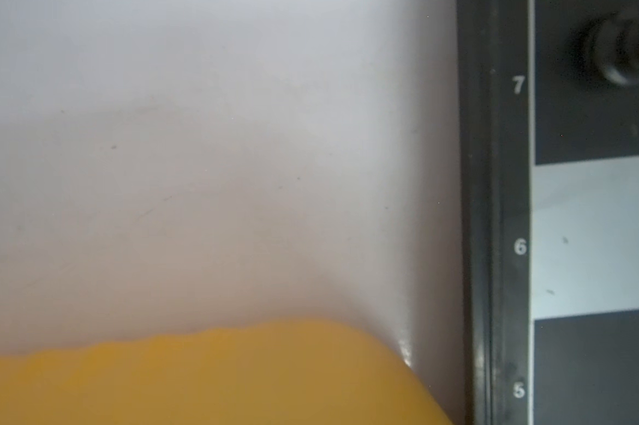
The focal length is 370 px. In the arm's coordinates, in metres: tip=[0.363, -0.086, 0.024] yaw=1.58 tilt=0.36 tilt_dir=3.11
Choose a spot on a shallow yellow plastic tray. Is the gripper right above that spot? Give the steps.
Shallow yellow plastic tray: pixel (312, 381)
Spot straight below the gripper: (279, 355)
Error right in the image: about 0.006 m
Error up in the image: about 0.016 m (measured in the arm's xy plane; from this camera angle, the point appears below the landing spot)
Image right, in the arm's axes = (cos(yaw), sin(yaw)) = (cos(1.58), sin(1.58)) = (-0.009, 1.000)
Image up, in the arm's axes = (-sin(yaw), cos(yaw)) = (-1.000, -0.009)
Move = error right * image right + error up * image up = 0.006 * (-0.009, 1.000) + 0.016 * (-1.000, -0.009) = (-0.016, 0.006) m
Goal = tip + move = (0.363, -0.086) + (-0.016, 0.006) = (0.347, -0.080) m
Distance to move = sqrt((-0.016)^2 + 0.006^2) = 0.017 m
Lined up (within 0.02 m)? 0.017 < 0.02, so yes
